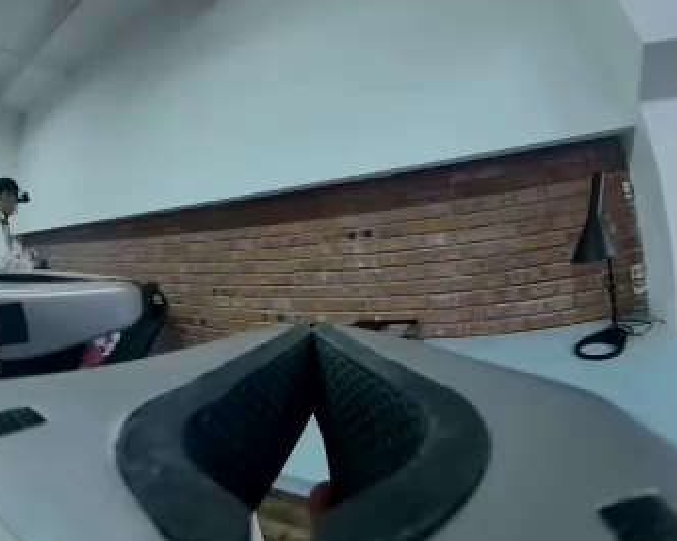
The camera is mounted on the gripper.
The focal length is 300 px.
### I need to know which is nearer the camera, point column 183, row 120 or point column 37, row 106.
point column 183, row 120

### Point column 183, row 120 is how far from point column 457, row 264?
5.3 feet

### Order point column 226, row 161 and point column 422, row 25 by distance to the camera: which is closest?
point column 422, row 25

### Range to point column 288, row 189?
4.2 feet

